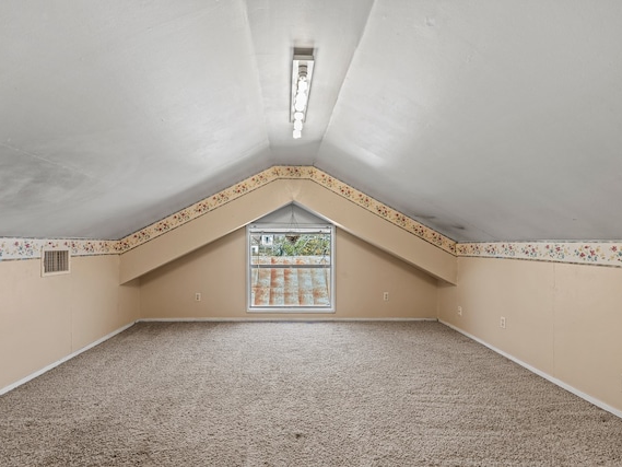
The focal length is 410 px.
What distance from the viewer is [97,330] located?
4548 mm

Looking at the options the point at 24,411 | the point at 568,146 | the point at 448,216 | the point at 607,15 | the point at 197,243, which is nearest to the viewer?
the point at 607,15

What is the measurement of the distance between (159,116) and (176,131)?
324 millimetres

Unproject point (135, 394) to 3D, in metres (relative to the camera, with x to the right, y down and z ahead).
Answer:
(-1.31, 1.19, 3.03)

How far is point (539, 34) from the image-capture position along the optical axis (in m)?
1.37

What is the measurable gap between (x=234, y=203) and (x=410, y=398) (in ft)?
10.3

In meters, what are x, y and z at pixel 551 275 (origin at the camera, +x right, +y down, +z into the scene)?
(1.98, 0.34, 3.44)

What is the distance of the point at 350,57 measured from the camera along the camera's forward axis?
6.89ft

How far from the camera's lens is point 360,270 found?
19.2ft

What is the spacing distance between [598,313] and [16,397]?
4.16 meters

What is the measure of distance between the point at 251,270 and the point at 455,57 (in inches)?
180

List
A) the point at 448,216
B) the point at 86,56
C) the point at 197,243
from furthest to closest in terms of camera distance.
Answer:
1. the point at 197,243
2. the point at 448,216
3. the point at 86,56

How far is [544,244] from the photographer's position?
352cm

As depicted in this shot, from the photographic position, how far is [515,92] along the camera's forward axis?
1738 mm

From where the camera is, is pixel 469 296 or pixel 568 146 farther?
pixel 469 296

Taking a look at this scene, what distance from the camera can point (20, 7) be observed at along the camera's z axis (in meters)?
1.09

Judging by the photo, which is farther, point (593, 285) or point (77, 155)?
point (593, 285)

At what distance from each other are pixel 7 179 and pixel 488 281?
4.33 metres

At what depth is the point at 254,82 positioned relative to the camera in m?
2.39

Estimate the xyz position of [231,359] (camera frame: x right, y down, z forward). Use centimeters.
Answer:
(-77, 120, 393)

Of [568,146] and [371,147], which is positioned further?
[371,147]

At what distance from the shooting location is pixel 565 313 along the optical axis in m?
3.24

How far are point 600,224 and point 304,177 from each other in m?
3.25
